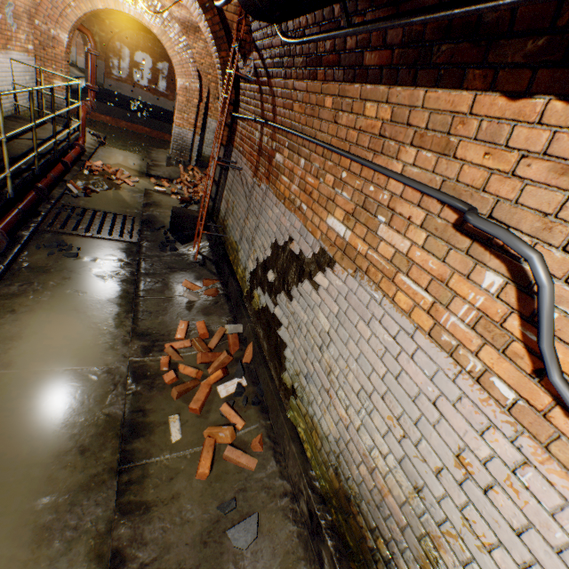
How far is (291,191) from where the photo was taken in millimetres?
3154

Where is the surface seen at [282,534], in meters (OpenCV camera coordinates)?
(-0.02, 1.96, 2.22)

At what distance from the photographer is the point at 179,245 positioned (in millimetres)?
6004

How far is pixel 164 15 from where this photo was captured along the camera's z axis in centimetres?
853

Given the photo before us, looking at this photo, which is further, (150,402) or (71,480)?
(150,402)

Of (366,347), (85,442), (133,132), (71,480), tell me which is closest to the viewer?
(366,347)

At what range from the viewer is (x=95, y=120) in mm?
19250

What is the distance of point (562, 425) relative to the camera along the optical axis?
1.05 meters

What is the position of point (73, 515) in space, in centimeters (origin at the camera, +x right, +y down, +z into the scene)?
(-166, 182, 224)

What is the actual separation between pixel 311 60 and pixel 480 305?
97.6 inches

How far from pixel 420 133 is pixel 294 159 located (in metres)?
1.72

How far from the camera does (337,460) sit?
217 cm

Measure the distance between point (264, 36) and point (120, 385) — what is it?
4.37 meters

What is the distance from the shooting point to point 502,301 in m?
1.24

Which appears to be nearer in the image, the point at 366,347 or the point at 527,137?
the point at 527,137

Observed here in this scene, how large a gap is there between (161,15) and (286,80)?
8780 mm

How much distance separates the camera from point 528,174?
3.71 ft

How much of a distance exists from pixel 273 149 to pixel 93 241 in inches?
161

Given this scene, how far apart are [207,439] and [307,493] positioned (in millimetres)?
1032

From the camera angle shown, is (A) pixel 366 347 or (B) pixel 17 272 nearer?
(A) pixel 366 347

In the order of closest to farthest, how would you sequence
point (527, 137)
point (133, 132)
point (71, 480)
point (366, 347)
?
1. point (527, 137)
2. point (366, 347)
3. point (71, 480)
4. point (133, 132)

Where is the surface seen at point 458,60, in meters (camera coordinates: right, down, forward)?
(0.80, -1.03, 1.30)

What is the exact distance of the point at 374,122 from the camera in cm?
191
